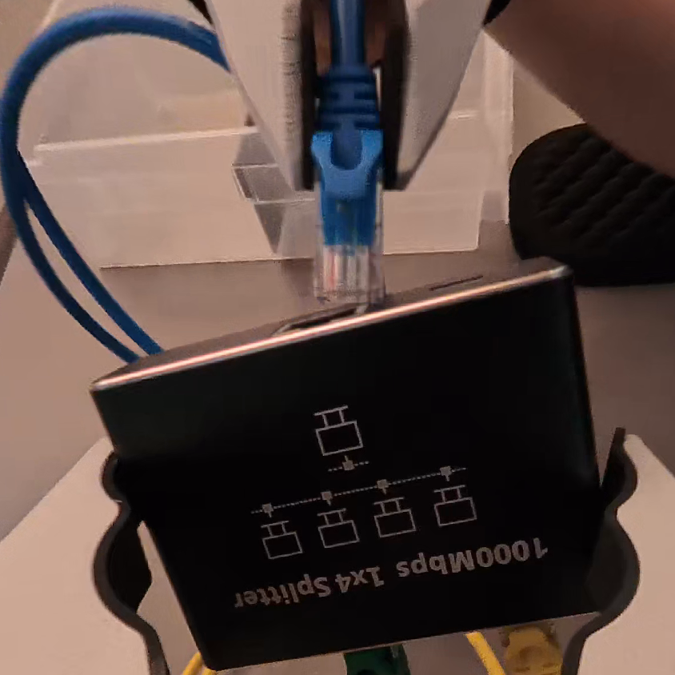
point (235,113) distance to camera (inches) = 22.3
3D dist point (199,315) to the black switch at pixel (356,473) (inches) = 13.6
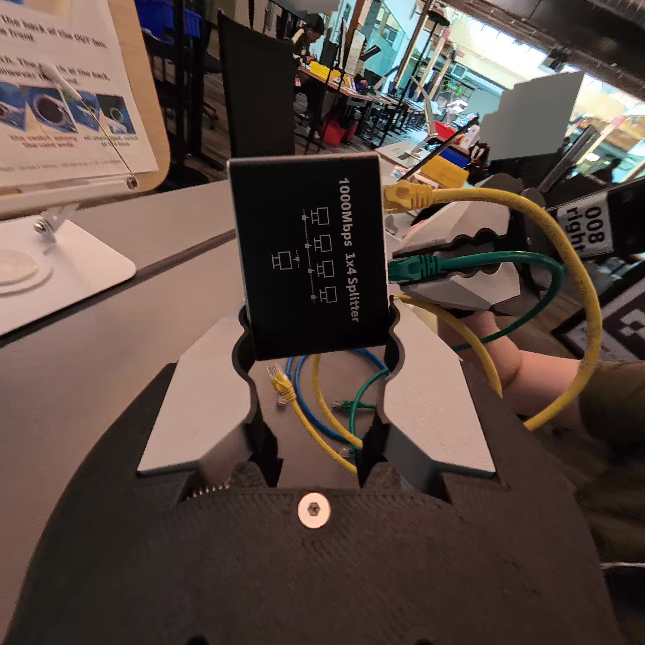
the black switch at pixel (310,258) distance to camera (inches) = 4.4
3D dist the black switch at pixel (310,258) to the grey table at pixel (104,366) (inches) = 11.7
